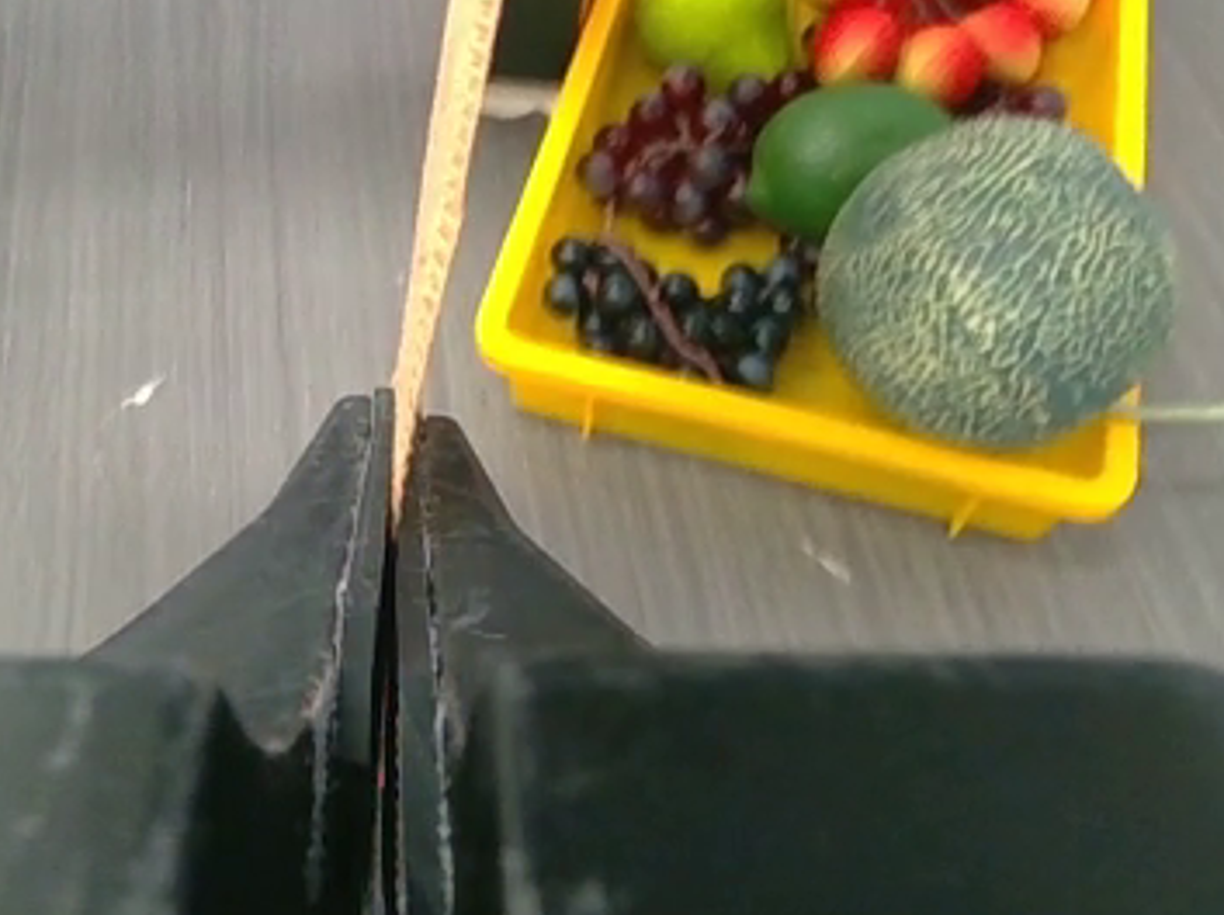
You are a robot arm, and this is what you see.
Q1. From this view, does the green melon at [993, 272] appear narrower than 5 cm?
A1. No

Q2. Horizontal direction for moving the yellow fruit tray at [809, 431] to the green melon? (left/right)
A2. Right

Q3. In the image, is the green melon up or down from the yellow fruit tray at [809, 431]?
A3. Up

